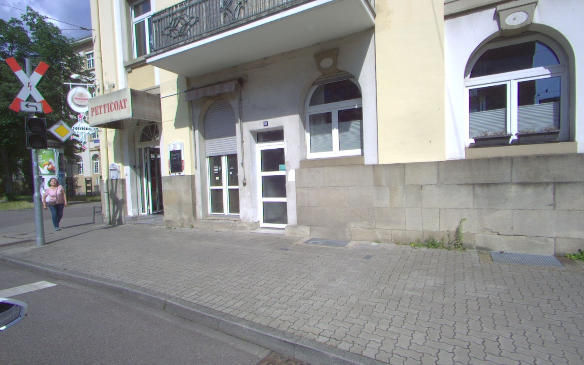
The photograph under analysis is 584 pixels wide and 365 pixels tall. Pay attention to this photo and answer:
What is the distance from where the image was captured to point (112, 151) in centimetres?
1029

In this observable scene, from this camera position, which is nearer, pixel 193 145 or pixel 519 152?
pixel 519 152

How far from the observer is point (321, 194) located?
6507 millimetres

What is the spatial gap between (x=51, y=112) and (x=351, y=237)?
8042mm

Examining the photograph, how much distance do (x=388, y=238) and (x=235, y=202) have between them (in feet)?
14.0

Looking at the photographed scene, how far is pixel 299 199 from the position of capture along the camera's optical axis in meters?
6.76

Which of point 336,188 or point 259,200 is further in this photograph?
point 259,200

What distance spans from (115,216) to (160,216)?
2.02 meters

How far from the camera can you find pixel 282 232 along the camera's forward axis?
24.1ft

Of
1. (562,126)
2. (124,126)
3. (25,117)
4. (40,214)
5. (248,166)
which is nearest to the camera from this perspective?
(562,126)

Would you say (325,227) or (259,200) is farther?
(259,200)

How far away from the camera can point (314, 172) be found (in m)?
6.59

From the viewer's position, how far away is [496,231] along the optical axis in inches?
197

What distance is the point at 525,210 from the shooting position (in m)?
4.79

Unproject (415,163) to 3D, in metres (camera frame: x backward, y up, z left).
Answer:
(-5.63, 0.45, -2.33)

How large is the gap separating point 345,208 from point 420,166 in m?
1.64

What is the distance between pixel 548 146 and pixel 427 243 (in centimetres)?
238

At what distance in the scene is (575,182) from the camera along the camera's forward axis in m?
4.48

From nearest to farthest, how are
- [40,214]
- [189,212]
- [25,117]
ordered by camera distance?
[189,212] → [40,214] → [25,117]

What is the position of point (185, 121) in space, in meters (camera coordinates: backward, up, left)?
(-8.54, 1.83, 3.06)

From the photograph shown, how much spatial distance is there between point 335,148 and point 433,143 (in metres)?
2.12

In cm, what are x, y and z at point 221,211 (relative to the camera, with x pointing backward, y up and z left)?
(-853, -64, 203)

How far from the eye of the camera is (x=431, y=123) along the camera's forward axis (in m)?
5.48
